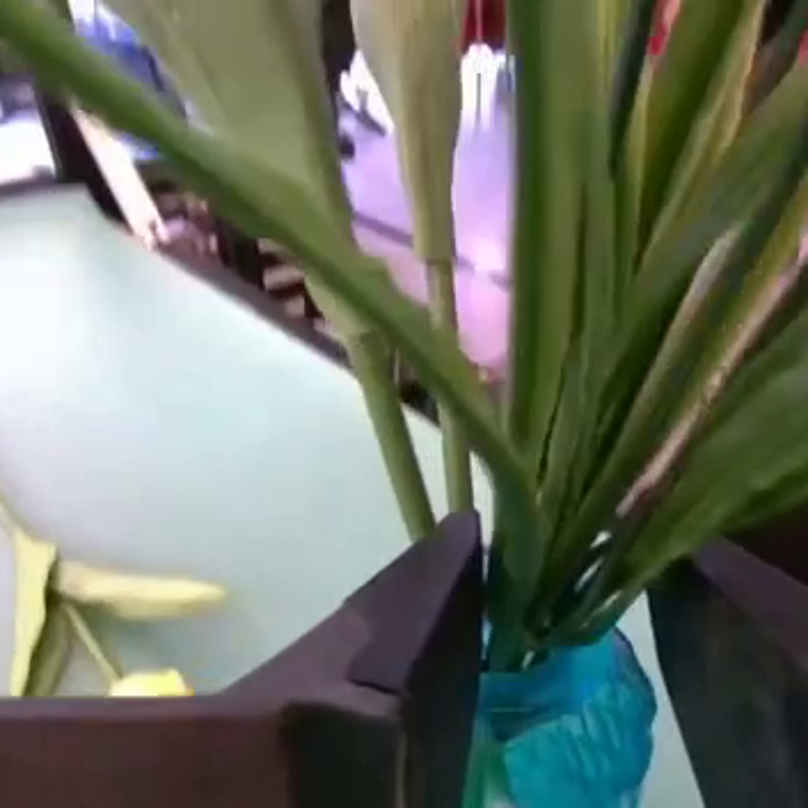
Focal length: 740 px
What 3D move, in the hand's own frame, puts the fingertips on the teal vase at column 561, row 731, in cm?
Answer:
Left: 0.0 cm, then down: 2.3 cm, then back: 1.2 cm
